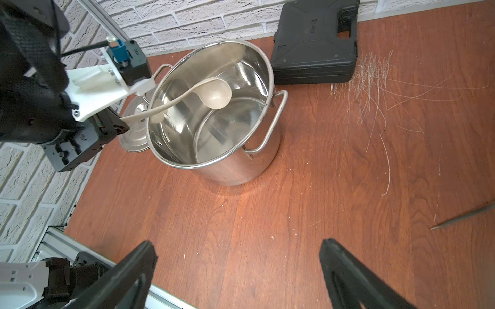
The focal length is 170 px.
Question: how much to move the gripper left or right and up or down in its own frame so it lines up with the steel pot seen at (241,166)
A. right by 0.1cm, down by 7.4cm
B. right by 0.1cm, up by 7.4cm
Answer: A

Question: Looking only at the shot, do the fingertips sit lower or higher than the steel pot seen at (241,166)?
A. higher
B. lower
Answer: B

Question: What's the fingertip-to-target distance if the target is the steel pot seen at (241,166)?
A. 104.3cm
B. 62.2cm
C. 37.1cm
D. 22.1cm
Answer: D

